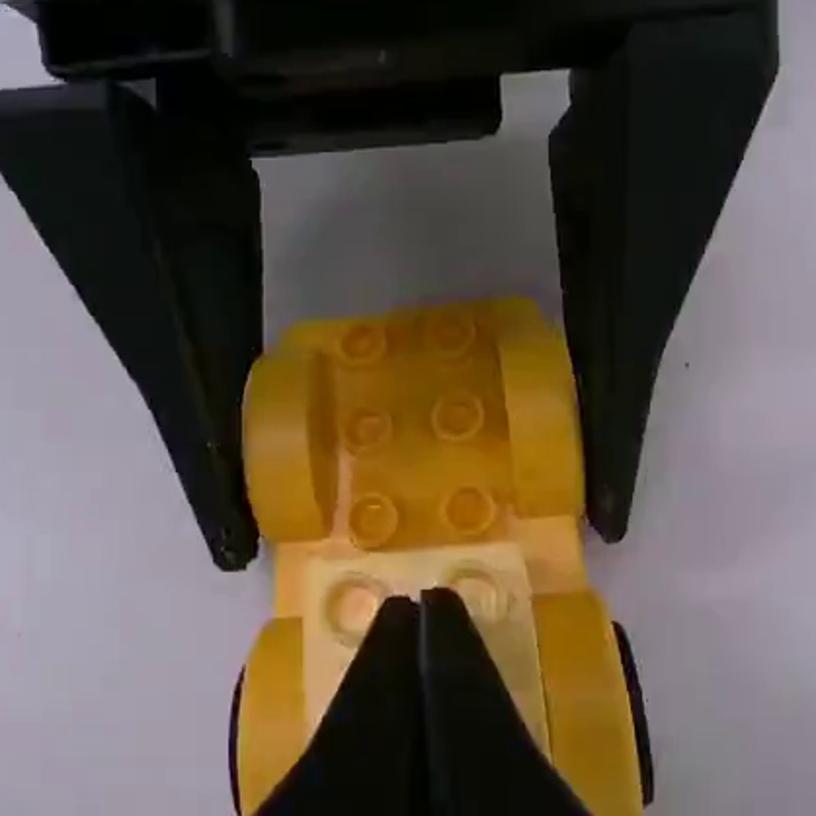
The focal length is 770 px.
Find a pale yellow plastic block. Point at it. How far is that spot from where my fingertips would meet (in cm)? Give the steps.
Where the fingertips would meet: at (423, 637), depth ≈ 9.5 cm
Pale yellow plastic block: at (582, 674), depth ≈ 10.0 cm
Forward = object depth - fingertip depth = 10.0 - 9.5 = 0.5 cm
Right of the fingertips ≈ 2.1 cm
Down from the fingertips ≈ 0.7 cm
Straight-line distance = sqrt(forward^2 + right^2 + down^2) = sqrt(0.5^2 + 2.1^2 + 0.7^2) = 2.3 cm
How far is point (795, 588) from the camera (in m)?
0.132
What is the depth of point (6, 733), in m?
0.140
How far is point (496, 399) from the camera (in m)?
0.121
